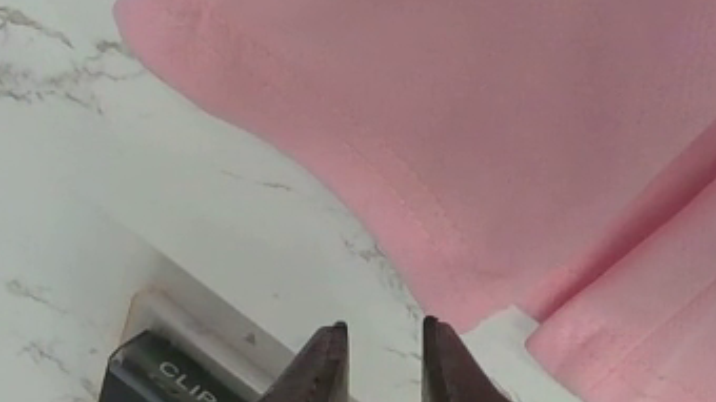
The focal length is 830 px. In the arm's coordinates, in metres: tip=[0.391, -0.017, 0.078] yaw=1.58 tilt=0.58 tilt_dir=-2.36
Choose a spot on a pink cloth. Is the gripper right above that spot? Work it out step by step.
Pink cloth: pixel (653, 28)
Spot straight below the gripper: (490, 206)
Gap right in the image ≈ 0.032 m
Gap up in the image ≈ 0.045 m
Image right, in the arm's axes = (cos(yaw), sin(yaw)) = (cos(1.58), sin(1.58)) = (-0.009, 1.000)
Image up, in the arm's axes = (-sin(yaw), cos(yaw)) = (-1.000, -0.009)
Move = gap right · image right + gap up · image up = 0.032 · (-0.009, 1.000) + 0.045 · (-1.000, -0.009) = (-0.045, 0.032) m
Goal = tip + move = (0.391, -0.017) + (-0.045, 0.032) = (0.346, 0.015) m
Length of the move = √((-0.045)² + 0.032²) = 0.055 m
Lined up (within 0.02 m)? 0.055 ≥ 0.02, so no
